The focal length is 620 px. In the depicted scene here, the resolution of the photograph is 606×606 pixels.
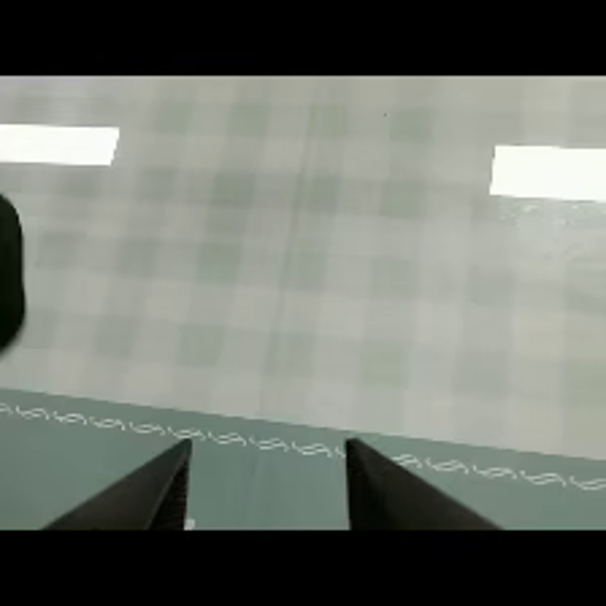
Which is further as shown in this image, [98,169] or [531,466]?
[98,169]

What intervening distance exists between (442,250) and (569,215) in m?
0.111

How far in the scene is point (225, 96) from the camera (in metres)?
0.622

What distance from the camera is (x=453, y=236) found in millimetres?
539

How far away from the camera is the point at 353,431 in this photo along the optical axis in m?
0.496

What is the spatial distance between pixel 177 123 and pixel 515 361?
0.390m

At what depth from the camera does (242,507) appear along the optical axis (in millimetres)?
489

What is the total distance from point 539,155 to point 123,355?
41.1 centimetres

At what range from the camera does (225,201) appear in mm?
583

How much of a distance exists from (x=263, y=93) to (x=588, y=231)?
0.327 m

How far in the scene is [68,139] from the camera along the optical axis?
635 mm

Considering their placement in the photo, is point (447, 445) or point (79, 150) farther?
point (79, 150)

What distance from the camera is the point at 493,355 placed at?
0.501 metres

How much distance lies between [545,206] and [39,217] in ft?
1.537

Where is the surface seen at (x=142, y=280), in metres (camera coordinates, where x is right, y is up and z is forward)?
(-0.111, 0.052, 0.569)

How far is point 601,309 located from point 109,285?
421 millimetres

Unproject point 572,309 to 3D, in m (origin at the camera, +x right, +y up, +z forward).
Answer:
(0.251, 0.022, 0.504)

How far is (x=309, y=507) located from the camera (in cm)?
48.2

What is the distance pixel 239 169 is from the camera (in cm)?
59.3

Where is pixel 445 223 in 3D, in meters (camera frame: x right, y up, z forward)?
(0.160, 0.100, 0.545)
